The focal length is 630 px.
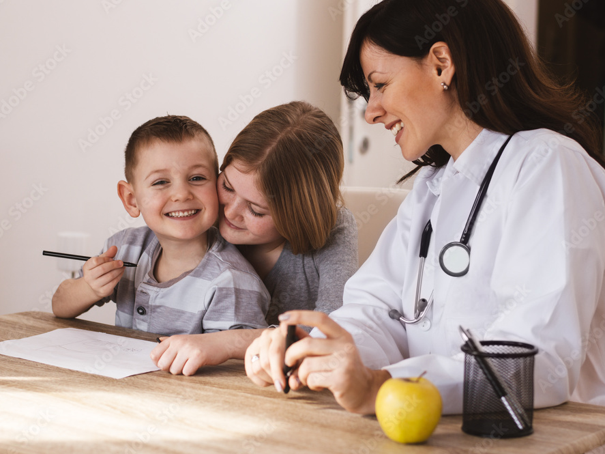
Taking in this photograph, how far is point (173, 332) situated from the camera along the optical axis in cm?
154

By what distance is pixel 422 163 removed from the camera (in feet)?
4.96

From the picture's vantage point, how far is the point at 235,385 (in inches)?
42.6

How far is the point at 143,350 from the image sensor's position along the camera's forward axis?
1.31 m

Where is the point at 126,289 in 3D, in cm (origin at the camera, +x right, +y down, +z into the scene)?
(-47, 16, 167)

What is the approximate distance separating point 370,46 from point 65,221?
1.83 m

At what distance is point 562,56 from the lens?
4.94 m

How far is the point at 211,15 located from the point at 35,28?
3.38 feet

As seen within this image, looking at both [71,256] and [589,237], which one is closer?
[589,237]

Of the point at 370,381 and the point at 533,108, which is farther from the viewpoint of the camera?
the point at 533,108

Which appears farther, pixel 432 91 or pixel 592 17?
pixel 592 17

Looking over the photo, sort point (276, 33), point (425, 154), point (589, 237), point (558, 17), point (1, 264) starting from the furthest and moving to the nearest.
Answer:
1. point (558, 17)
2. point (276, 33)
3. point (1, 264)
4. point (425, 154)
5. point (589, 237)

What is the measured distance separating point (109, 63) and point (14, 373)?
198 centimetres

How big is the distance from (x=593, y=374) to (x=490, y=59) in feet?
2.05

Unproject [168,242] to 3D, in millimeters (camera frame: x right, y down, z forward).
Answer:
(-349, 41, 1640)

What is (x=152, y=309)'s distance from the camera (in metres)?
1.57

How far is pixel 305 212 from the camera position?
1574 mm

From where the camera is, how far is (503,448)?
78 cm

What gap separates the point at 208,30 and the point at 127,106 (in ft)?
2.24

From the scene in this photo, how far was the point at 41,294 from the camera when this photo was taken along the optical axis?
2626mm

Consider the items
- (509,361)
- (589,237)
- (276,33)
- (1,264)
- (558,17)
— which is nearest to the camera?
(509,361)

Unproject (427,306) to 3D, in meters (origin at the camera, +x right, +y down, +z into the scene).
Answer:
(0.24, 0.15, 1.23)

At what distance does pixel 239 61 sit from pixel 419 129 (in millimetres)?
2358
